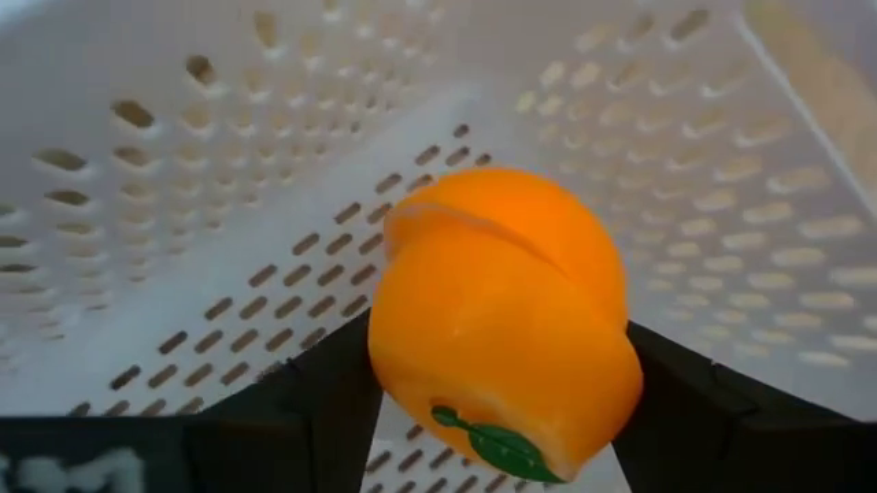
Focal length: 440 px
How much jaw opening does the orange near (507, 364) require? Close to 4.2 cm.
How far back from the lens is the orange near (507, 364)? Approximately 6.3 cm.
